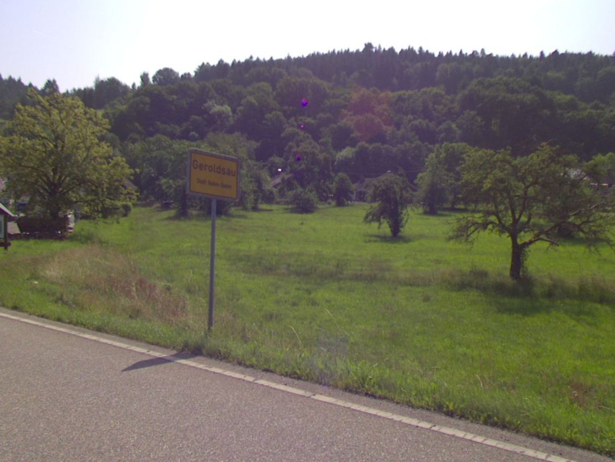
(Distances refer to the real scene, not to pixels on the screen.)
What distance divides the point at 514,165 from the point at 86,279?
20.5 metres

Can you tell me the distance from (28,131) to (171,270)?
17.8 metres

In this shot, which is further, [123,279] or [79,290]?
[123,279]

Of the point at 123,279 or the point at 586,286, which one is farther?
the point at 586,286

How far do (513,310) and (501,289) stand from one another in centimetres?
409

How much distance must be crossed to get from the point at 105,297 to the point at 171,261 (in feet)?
72.8

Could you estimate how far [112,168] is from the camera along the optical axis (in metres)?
40.5

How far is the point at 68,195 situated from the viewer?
4094 centimetres

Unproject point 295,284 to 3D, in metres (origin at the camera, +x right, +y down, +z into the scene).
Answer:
(-0.60, 2.48, 26.78)

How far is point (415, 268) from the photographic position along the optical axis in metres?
32.2

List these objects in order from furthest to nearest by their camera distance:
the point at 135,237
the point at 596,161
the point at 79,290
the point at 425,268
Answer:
the point at 596,161 → the point at 135,237 → the point at 425,268 → the point at 79,290

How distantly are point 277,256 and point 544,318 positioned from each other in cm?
1965

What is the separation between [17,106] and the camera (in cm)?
3975

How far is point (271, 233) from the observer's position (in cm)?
5222

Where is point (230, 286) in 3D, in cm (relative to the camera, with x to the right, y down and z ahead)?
(-348, 240, 2524)

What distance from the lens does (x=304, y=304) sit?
21667mm

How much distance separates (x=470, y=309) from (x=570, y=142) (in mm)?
10035

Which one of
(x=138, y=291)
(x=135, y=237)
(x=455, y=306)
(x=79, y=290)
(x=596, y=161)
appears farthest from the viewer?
(x=596, y=161)

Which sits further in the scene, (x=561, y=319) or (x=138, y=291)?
(x=561, y=319)

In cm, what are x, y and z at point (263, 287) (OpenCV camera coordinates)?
(-202, 247, 2530)

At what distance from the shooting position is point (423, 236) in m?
51.9

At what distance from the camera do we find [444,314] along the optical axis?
68.6 ft

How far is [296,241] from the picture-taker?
45143mm
